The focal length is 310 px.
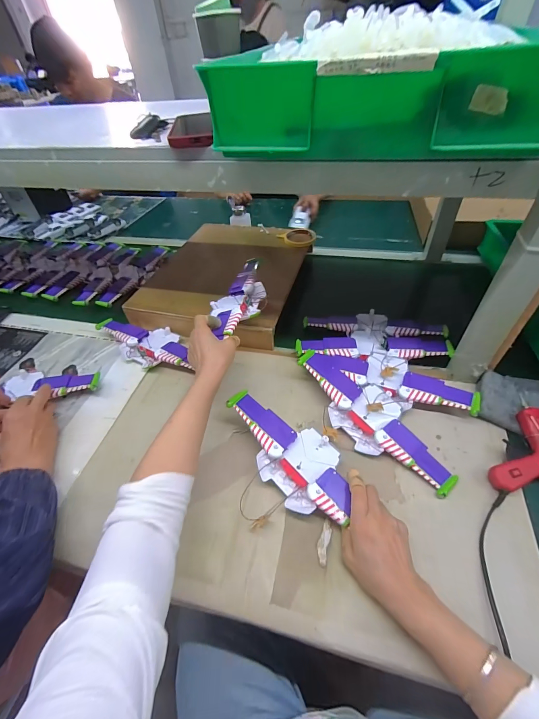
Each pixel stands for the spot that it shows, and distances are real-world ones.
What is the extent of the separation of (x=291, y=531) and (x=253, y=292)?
41.3 cm

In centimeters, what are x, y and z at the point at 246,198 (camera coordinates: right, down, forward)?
(-8.9, -62.5, 119.0)

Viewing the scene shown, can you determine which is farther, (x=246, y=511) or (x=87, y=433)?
(x=87, y=433)

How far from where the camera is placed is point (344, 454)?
47.4 cm

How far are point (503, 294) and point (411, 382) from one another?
0.19 metres

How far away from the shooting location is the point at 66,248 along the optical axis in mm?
1005

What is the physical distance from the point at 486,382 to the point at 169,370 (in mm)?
586

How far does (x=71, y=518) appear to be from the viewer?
1.479 feet

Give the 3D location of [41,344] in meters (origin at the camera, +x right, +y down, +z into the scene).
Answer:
(-0.523, -0.035, 0.700)

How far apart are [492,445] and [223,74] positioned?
0.60 m

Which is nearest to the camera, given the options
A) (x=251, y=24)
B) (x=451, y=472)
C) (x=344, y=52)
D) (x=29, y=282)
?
(x=344, y=52)

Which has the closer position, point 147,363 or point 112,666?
point 112,666

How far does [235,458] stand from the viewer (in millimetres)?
487

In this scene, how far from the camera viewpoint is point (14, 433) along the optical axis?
466 millimetres

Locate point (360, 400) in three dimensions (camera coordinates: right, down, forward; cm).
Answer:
(15.0, 6.8, 50.6)

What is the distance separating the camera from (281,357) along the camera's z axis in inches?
25.10

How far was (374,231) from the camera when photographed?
3.228 ft

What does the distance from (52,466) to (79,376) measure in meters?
0.19

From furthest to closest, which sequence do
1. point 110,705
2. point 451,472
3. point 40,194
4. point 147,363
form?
point 40,194 > point 147,363 > point 451,472 > point 110,705

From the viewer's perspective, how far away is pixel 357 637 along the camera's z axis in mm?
338

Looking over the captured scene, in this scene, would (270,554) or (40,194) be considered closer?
(270,554)

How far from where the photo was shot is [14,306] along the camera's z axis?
2.685 ft

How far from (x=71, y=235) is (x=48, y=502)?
1.03m
